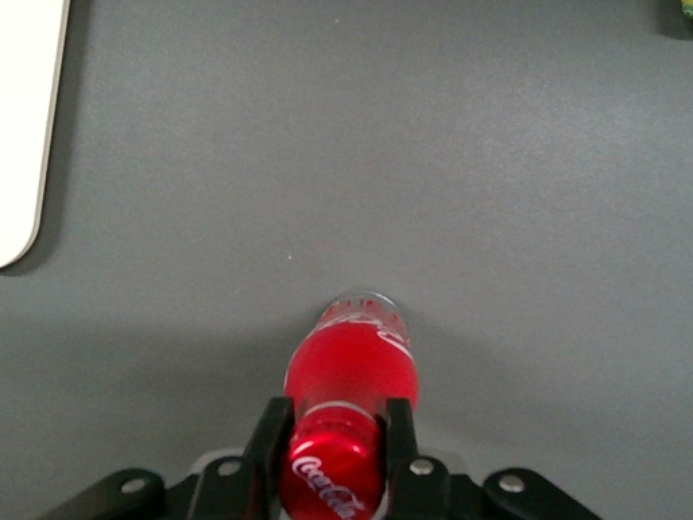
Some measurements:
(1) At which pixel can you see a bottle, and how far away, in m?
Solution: (348, 361), 0.182 metres
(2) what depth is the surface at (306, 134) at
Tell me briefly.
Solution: Roughly 0.308 metres.
